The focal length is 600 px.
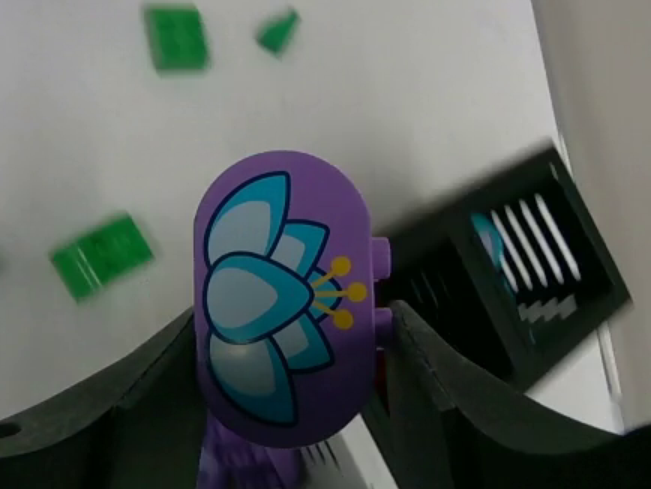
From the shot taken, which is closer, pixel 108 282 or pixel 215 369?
pixel 215 369

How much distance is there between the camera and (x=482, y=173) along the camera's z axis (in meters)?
0.489

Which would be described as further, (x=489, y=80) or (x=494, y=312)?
(x=489, y=80)

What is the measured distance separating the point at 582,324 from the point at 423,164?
7.41 inches

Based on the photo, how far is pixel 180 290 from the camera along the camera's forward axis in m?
0.357

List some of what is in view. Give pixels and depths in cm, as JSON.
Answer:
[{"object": "purple brick", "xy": [281, 305], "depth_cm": 12.3}]

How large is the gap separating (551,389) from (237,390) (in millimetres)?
413

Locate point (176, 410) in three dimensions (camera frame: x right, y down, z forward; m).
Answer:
(-0.027, 0.030, 0.108)

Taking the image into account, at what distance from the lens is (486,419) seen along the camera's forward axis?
0.252ft

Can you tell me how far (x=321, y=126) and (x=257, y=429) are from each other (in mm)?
330

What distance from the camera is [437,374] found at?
9.6cm

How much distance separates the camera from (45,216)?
1.092ft

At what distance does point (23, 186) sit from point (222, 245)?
0.258 metres

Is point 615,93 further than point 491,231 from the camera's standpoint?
Yes

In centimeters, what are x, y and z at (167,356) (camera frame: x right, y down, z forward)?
(-2.8, 2.0, 10.6)

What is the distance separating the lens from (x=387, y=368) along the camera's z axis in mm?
136

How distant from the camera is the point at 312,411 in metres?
0.123

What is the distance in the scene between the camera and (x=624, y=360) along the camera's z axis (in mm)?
531
